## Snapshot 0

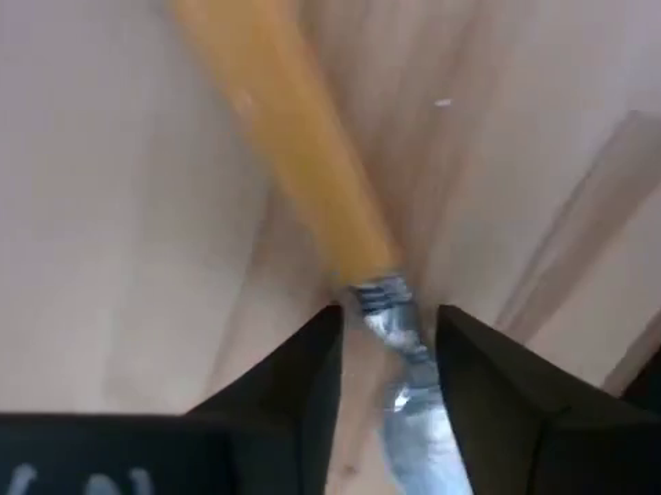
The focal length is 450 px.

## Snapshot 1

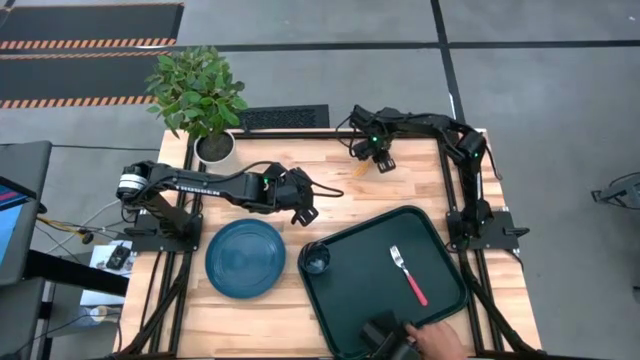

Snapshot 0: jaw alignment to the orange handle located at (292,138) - Left: 2.0 cm / up: 4.6 cm
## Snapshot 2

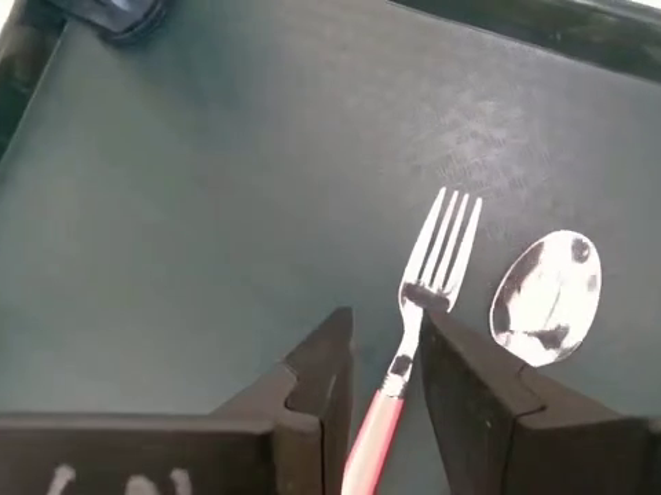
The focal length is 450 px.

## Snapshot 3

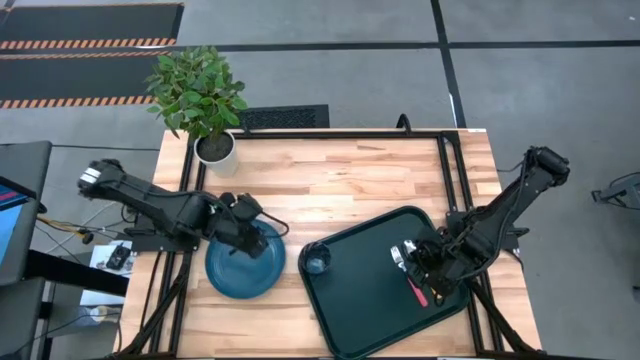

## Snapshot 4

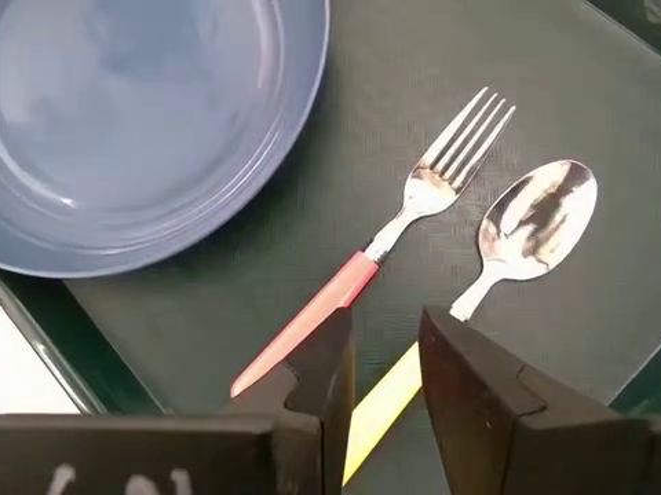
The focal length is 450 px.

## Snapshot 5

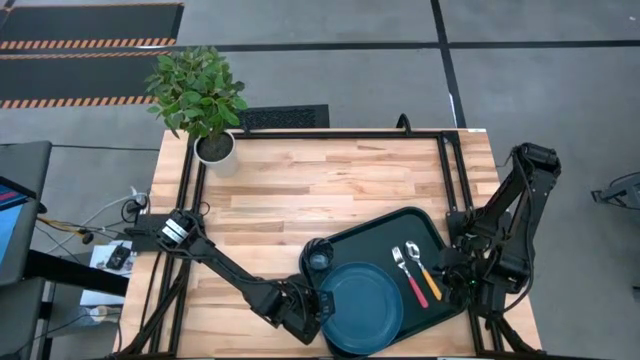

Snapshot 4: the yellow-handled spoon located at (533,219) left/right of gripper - Right
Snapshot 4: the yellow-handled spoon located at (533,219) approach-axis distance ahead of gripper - 12.0 cm
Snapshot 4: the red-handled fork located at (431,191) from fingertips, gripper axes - Right: 3.5 cm / up: 0.3 cm / forward: 13.2 cm
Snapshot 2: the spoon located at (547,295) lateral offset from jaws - Right: 8.4 cm
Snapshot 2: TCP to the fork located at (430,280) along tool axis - 10.3 cm
